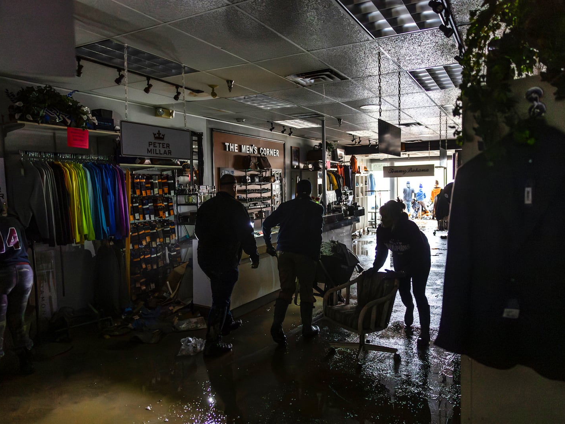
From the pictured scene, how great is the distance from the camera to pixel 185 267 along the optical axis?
237 inches

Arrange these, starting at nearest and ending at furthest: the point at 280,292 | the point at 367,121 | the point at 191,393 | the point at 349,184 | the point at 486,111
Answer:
1. the point at 486,111
2. the point at 191,393
3. the point at 280,292
4. the point at 367,121
5. the point at 349,184

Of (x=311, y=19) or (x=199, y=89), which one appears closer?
(x=311, y=19)

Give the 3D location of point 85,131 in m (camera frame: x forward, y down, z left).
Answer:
(4.70, -0.97, 2.38)

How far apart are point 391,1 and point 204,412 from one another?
347 cm

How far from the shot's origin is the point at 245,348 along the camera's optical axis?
4.19 m

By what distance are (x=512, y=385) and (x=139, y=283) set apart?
525cm

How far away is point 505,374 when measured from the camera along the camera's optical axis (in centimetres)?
173

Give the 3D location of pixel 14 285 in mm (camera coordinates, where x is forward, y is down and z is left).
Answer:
(3667, 692, 2532)

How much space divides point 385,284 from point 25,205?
3966 mm

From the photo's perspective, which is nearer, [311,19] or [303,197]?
[311,19]

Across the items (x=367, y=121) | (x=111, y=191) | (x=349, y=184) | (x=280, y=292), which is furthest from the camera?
(x=349, y=184)

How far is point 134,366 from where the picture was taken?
12.5 ft

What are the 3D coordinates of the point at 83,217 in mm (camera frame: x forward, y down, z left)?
(4747, 64, 2424)

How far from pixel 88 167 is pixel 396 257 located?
3.85 metres

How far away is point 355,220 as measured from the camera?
8.86 metres

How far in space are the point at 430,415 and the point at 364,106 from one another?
542cm

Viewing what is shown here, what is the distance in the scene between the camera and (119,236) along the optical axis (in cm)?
518

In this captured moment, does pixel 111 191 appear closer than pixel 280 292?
No

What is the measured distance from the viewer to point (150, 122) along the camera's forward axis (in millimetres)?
6582

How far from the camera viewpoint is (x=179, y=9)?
3.06 meters

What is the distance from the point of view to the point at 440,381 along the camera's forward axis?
11.2ft

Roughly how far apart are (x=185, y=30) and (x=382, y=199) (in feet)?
59.1
